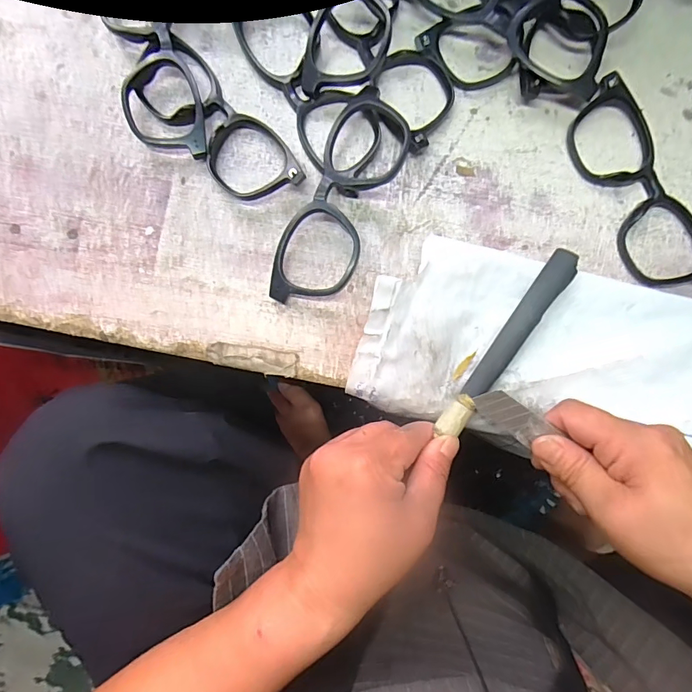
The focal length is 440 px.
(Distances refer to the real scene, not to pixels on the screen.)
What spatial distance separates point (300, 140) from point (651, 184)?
0.22 metres

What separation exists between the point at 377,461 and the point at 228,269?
0.15 metres

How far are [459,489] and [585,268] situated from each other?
0.832 ft

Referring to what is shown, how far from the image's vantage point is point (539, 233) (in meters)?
0.27

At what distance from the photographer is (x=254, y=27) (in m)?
0.28

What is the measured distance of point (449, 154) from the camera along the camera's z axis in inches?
10.90

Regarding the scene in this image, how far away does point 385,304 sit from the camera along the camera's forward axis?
25.3cm

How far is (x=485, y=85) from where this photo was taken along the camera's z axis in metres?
0.28

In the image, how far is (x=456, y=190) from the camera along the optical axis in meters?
0.28

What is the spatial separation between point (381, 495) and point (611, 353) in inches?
6.54

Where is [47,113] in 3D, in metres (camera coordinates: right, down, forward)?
(-0.193, -0.150, 0.281)

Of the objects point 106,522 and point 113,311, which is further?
point 113,311

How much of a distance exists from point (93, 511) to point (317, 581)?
122 millimetres

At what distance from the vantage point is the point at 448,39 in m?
0.28

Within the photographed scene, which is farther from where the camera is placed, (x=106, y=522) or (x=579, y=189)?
(x=579, y=189)

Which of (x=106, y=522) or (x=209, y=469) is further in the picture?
(x=209, y=469)

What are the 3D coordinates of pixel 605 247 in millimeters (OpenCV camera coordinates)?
(162, -61, 273)

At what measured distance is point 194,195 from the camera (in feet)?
0.91

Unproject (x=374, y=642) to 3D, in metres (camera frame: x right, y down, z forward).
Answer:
(0.019, 0.198, 0.290)

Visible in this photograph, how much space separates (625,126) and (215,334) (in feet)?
0.95

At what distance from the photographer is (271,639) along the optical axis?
214 mm
